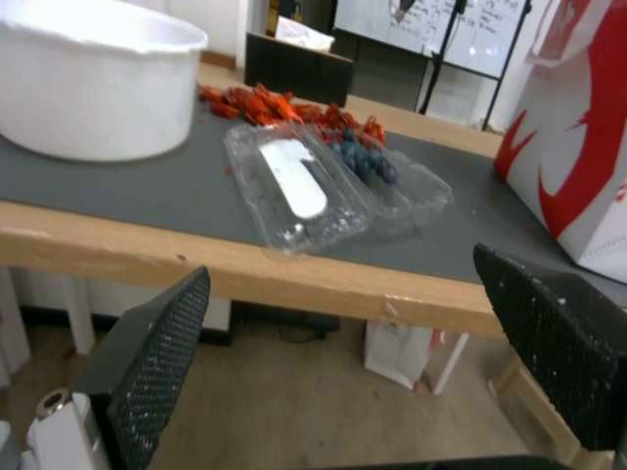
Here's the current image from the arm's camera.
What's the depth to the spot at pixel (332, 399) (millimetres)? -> 1134 mm
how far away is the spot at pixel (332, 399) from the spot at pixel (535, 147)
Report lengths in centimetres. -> 88.4 cm
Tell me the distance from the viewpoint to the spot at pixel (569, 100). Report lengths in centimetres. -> 43.2 cm
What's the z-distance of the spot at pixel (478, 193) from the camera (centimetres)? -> 49.8 cm
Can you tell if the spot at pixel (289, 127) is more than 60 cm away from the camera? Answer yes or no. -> no
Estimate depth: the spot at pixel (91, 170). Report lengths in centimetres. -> 30.2 cm
